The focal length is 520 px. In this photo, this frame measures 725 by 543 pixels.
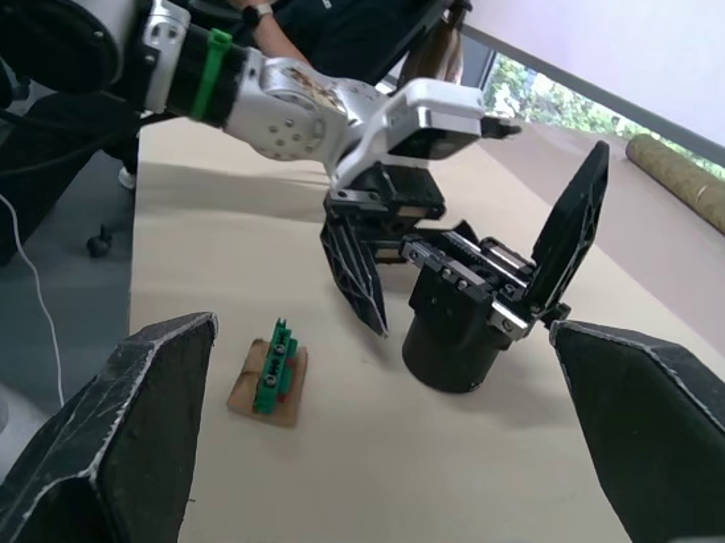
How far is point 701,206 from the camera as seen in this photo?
0.546m

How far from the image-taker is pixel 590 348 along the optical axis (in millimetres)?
91

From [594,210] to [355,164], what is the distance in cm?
12.8

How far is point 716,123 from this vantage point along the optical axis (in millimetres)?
785

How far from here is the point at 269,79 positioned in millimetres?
309

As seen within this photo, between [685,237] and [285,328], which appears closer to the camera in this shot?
[285,328]

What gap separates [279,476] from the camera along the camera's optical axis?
195 millimetres

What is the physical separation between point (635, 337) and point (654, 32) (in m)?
0.999

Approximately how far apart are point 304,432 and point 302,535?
1.80 inches

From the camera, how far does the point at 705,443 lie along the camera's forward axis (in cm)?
6.3

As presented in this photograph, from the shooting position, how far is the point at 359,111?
32.0 centimetres

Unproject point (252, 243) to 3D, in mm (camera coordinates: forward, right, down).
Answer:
(335, -72, -18)

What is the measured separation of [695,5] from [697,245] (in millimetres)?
540

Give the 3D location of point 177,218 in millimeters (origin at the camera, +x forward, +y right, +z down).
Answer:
(342, -123, -35)

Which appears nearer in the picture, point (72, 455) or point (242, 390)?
point (72, 455)

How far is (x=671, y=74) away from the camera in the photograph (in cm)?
84.6

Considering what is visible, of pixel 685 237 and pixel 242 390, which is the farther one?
pixel 685 237

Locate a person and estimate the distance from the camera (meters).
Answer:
(330,7), 1.106 meters
